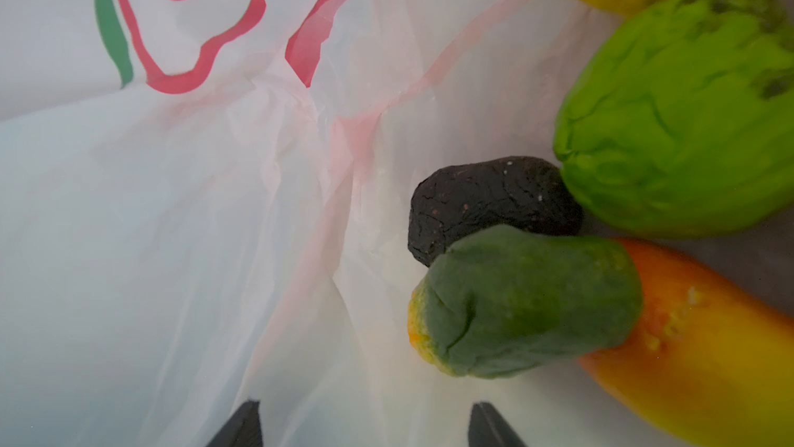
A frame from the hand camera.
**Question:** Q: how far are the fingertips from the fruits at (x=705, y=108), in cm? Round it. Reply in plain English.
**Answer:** About 11 cm straight-line.

